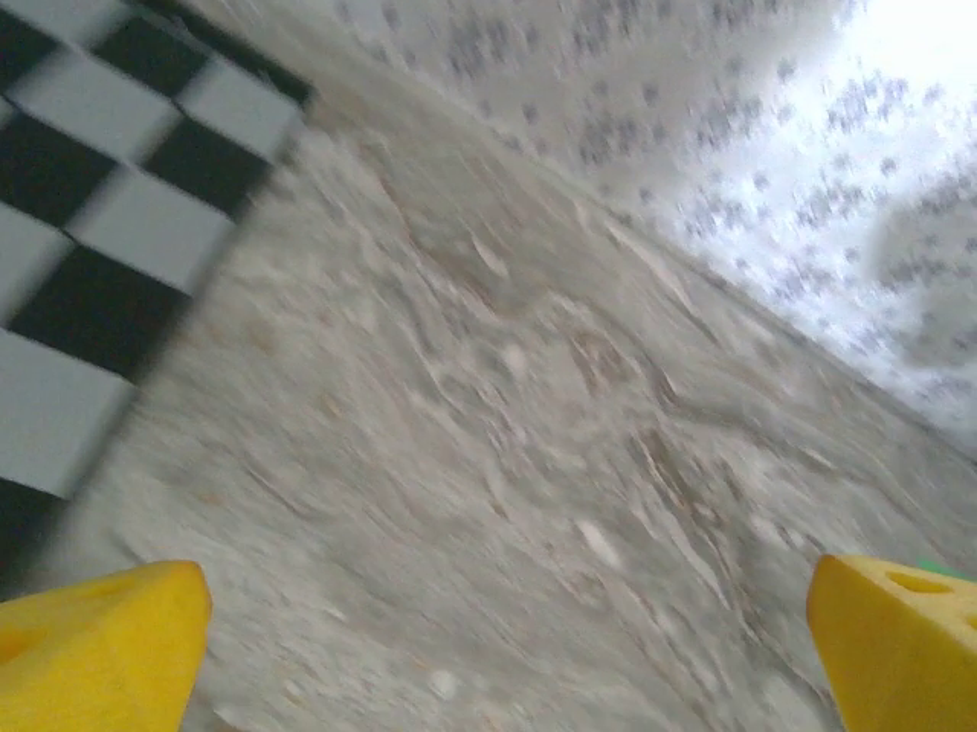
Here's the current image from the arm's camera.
Would you need to slide right to line up with the checkered board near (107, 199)? Answer: No
Tell me how much farther the gripper must advance to line up with the checkered board. Answer: 5.8 inches
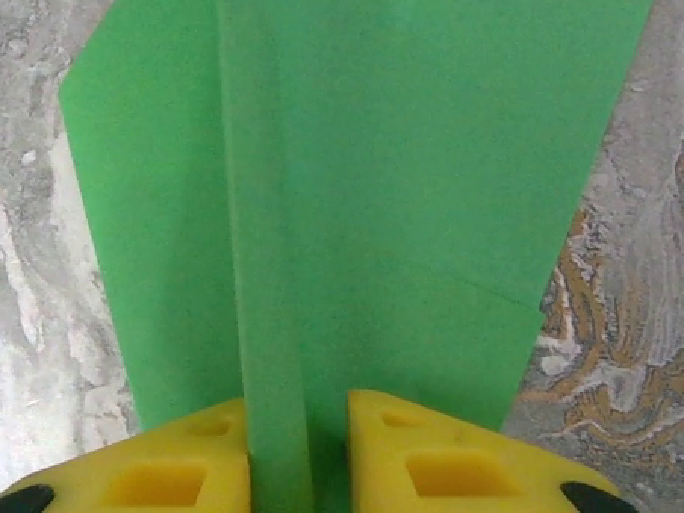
Would you need to slide right to line up with the paper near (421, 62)? Answer: Yes
Tell me how much farther the gripper must advance to line up with the paper. Answer: 1.7 inches
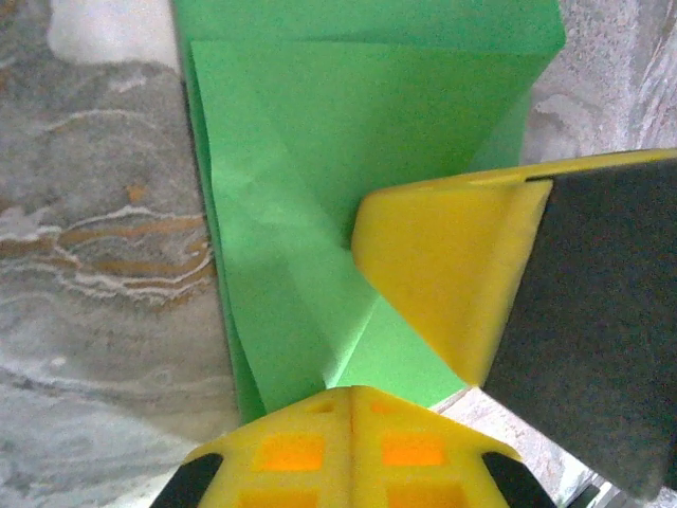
Tell me how much farther the gripper must advance to line up with the paper near (318, 159). Answer: 0.5 inches
